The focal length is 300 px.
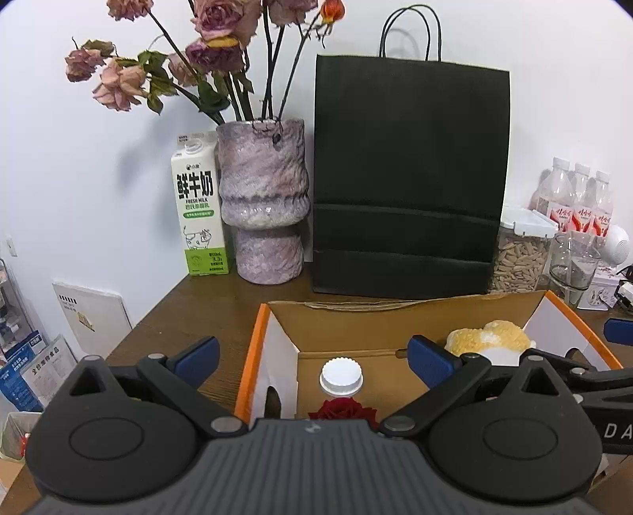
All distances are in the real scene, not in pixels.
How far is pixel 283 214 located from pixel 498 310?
291 millimetres

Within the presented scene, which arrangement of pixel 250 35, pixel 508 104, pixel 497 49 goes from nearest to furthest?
pixel 250 35, pixel 508 104, pixel 497 49

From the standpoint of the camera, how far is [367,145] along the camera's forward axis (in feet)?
1.113

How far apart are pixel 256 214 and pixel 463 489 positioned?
1.230ft

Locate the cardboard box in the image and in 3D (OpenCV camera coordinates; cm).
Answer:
(356,317), at (4.0, 4.9, 27.8)

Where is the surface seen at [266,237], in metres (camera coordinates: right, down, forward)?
(-0.068, -0.040, 0.415)

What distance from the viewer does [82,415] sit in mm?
48

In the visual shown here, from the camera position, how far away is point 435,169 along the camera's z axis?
1.093 feet

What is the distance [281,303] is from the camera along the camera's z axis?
0.272 m

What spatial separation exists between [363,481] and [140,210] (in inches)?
26.57

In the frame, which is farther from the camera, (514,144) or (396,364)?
(514,144)

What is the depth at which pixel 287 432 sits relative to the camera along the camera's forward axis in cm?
5.6

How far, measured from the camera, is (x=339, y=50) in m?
0.371

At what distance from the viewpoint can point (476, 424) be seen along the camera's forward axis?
0.053 metres

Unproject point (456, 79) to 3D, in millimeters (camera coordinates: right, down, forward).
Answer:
(174, -227, 277)

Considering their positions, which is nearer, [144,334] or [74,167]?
[144,334]

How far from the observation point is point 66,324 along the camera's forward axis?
86.5 cm

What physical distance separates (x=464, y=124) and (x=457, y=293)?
9.08 inches

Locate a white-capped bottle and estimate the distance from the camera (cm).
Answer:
[560,191], 35.0 cm
